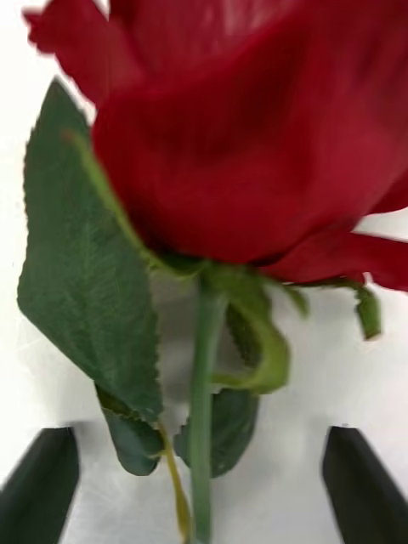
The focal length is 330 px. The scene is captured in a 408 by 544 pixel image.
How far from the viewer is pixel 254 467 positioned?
12.0 cm

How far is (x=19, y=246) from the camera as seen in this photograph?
10.2 centimetres

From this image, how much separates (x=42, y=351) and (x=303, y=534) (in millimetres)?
119

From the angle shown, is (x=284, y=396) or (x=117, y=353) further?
(x=284, y=396)

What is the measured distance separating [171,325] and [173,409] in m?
0.029

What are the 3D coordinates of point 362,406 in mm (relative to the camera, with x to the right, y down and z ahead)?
(60, 51, 124)

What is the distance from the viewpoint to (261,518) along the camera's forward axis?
0.123 metres

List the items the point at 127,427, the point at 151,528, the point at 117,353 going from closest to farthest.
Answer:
the point at 117,353 < the point at 127,427 < the point at 151,528

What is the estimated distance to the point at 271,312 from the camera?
0.115m

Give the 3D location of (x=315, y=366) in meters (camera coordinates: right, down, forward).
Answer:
(0.041, 0.034, 0.120)

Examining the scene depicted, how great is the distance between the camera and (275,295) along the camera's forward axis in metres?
0.115

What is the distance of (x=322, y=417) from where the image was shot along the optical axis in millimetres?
122

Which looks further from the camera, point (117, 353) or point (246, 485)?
point (246, 485)

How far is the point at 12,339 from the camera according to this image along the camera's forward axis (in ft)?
0.343

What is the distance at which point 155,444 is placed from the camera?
10.0cm

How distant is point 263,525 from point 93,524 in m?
0.062

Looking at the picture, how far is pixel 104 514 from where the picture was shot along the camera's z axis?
11.4cm

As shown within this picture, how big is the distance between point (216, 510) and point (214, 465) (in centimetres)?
3.1

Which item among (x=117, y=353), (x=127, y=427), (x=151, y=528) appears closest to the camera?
(x=117, y=353)

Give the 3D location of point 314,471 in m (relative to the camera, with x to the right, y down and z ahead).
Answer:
(0.042, 0.075, 0.124)

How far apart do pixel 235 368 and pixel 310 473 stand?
0.176ft

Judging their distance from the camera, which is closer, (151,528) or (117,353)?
(117,353)

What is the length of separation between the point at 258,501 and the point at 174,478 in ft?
0.112
